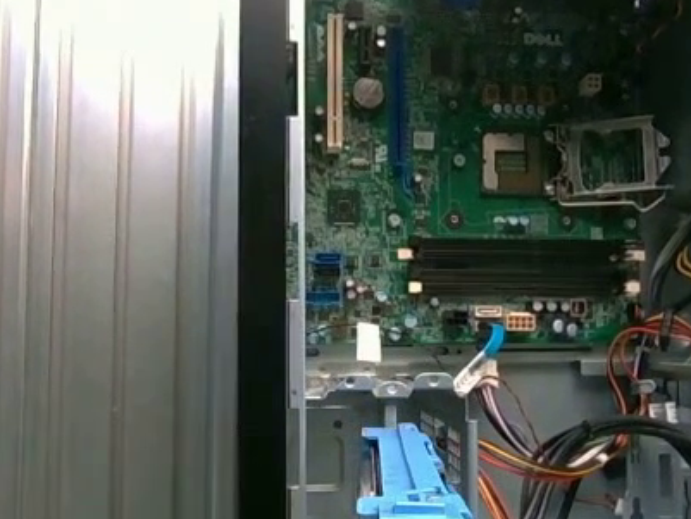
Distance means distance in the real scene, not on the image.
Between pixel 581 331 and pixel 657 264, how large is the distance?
0.07m

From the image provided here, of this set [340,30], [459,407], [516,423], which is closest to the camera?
[459,407]

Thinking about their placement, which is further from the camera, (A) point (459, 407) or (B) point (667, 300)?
(B) point (667, 300)

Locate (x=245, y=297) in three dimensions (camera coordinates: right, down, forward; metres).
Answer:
(-0.040, 0.015, 0.273)

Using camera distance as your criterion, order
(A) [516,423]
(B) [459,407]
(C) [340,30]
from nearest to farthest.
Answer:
1. (B) [459,407]
2. (A) [516,423]
3. (C) [340,30]

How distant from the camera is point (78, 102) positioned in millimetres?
451

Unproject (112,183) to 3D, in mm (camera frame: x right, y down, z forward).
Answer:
(-150, -49, 446)

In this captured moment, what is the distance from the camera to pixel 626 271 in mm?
437

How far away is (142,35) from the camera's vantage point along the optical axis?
1.502 feet

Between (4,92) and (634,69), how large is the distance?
41.4cm

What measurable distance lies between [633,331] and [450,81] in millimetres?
197

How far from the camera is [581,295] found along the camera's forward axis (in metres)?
0.44

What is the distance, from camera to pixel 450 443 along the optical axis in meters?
0.32

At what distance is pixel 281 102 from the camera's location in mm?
282

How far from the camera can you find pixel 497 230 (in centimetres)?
44.3

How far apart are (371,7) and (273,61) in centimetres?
19.5

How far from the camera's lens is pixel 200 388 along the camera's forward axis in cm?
43.5

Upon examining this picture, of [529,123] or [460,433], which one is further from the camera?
[529,123]

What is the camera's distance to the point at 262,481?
26.4 cm

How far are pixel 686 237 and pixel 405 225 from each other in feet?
0.59

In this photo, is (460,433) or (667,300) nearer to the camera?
(460,433)

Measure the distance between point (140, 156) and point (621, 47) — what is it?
1.067 ft

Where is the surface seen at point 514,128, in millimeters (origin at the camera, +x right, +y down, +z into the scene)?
(110, -85, 450)
